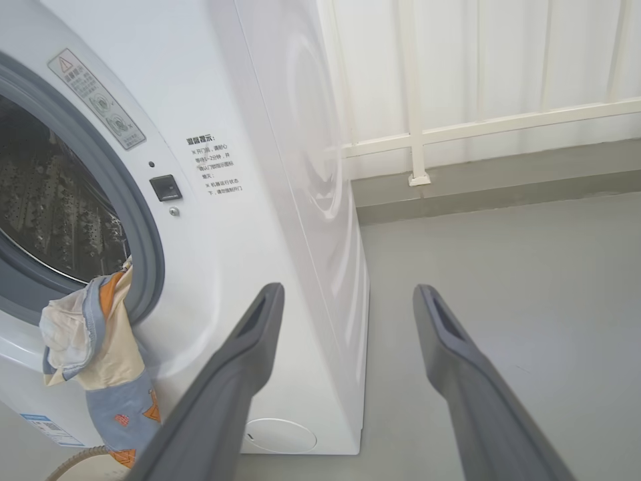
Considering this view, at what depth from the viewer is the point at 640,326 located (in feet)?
1.79

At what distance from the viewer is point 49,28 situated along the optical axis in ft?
0.83

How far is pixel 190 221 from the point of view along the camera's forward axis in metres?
0.31

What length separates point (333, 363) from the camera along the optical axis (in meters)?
0.40

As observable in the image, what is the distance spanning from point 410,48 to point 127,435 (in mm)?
1122

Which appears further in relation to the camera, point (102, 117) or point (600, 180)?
point (600, 180)

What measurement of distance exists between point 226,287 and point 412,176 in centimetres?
101.9

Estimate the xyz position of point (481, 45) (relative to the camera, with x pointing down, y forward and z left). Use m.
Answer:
(-0.570, 0.968, -0.472)

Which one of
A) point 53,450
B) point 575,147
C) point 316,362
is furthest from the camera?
point 575,147

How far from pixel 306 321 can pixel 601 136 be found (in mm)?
1302

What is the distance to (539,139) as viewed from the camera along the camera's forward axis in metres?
1.12

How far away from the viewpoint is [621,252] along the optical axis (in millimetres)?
718

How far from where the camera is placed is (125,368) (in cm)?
39.6

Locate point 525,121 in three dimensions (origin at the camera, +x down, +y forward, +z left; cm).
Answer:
(-37.7, 102.8, -65.4)

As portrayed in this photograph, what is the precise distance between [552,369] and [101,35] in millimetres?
722

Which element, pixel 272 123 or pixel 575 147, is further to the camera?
pixel 575 147

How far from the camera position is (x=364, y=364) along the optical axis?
634 mm

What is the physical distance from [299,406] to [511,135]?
1151mm

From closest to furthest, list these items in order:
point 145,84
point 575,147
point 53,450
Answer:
point 145,84
point 53,450
point 575,147

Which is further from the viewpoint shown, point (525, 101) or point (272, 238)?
point (525, 101)

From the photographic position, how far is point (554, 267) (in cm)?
73.9

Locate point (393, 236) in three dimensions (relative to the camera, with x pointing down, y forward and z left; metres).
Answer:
(-0.014, 1.063, -0.242)

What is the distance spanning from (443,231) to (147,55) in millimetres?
925
